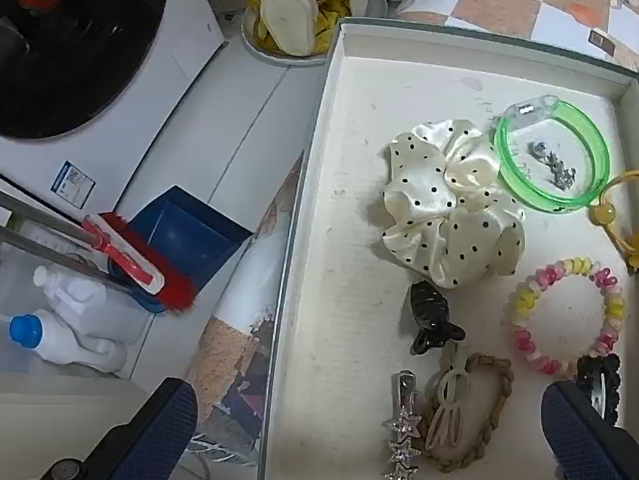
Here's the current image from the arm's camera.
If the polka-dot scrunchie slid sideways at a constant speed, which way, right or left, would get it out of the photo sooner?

right

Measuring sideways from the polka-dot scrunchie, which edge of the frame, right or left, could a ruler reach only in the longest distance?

left

